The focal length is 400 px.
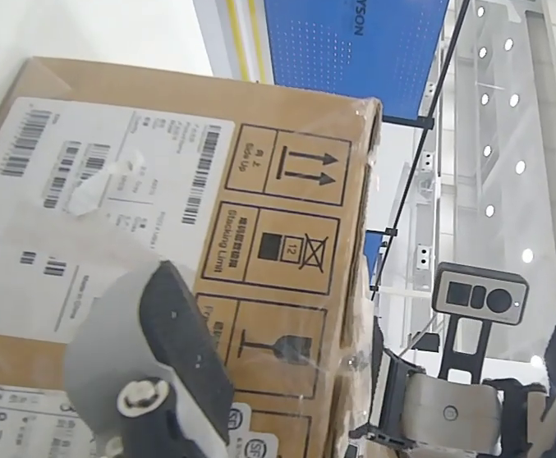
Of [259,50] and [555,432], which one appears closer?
[555,432]

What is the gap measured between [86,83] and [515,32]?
8.640 metres

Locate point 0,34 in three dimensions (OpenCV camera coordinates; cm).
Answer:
(-11.8, -8.3, 20.0)

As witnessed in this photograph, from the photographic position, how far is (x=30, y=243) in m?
0.157

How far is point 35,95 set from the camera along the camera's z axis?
0.194 meters

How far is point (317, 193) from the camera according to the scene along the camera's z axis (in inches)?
6.21

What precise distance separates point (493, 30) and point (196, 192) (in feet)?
29.293

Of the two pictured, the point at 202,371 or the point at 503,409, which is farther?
the point at 503,409

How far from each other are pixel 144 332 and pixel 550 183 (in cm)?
690.1

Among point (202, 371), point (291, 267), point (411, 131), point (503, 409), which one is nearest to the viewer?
point (202, 371)

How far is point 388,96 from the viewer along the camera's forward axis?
7.648 feet

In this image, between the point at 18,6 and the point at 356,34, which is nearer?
the point at 18,6

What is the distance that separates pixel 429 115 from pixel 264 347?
254.2 centimetres

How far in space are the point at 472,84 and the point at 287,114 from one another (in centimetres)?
854.7

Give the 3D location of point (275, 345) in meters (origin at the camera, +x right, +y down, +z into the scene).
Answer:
(-0.001, 0.039, 0.132)

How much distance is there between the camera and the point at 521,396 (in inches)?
7.44

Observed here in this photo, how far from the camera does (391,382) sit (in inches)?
8.38

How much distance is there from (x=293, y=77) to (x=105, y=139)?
7.961 ft

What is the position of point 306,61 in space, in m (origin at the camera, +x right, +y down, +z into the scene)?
(0.164, -0.936, 2.328)

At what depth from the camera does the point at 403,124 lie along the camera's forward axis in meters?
2.452

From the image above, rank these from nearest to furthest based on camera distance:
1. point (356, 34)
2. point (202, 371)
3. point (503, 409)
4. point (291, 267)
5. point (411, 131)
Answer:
1. point (202, 371)
2. point (291, 267)
3. point (503, 409)
4. point (356, 34)
5. point (411, 131)

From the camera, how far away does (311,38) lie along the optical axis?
2.210m

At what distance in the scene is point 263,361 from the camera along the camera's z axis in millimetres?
130
